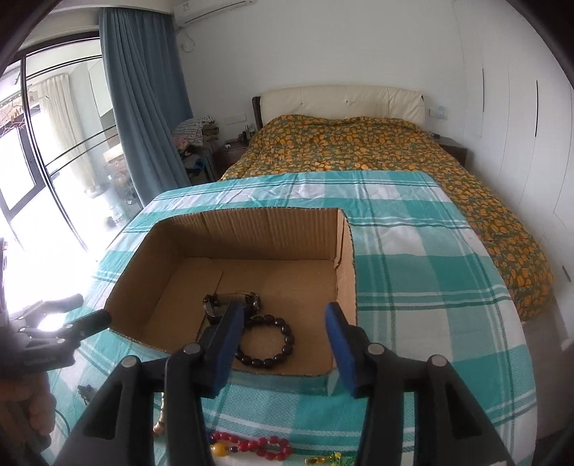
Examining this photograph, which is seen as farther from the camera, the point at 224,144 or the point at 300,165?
the point at 224,144

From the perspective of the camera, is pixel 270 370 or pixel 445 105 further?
pixel 445 105

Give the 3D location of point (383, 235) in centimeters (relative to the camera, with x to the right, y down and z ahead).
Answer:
(17.1, -2.1, 34.6)

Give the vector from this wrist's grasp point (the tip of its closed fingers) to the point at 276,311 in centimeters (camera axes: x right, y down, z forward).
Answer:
(-0.9, 4.3, 13.8)

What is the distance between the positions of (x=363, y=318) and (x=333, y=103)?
208.0 cm

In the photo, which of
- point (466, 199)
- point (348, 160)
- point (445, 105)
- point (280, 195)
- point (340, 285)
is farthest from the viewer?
point (445, 105)

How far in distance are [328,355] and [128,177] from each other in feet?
8.265

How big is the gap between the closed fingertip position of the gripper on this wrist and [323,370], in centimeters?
12.6

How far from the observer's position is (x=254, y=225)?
30.0cm

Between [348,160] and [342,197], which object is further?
[348,160]

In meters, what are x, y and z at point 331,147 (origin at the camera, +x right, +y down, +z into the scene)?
(0.378, -0.783, 1.567)

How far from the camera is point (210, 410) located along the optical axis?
0.184m

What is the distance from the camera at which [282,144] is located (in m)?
1.713

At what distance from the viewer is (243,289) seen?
0.306 metres

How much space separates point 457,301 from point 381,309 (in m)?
0.118

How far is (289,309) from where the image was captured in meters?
0.266

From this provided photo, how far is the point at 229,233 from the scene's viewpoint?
31.7 cm

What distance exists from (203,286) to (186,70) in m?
2.684

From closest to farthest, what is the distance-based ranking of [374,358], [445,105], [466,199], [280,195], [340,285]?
[374,358] < [340,285] < [280,195] < [466,199] < [445,105]

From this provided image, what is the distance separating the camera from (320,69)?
5.305 feet

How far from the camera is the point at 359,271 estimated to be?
0.984 feet

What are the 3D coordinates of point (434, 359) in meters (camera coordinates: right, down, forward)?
(0.061, 0.045, 0.064)

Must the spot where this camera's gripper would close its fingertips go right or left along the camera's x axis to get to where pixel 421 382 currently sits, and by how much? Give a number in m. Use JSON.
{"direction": "right", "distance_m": 0.052}

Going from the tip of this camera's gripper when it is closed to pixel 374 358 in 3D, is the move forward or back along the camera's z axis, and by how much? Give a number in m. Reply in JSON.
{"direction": "back", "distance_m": 0.059}

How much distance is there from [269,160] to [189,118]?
1433 millimetres

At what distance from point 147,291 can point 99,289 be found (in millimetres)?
208

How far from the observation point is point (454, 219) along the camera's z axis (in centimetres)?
34.3
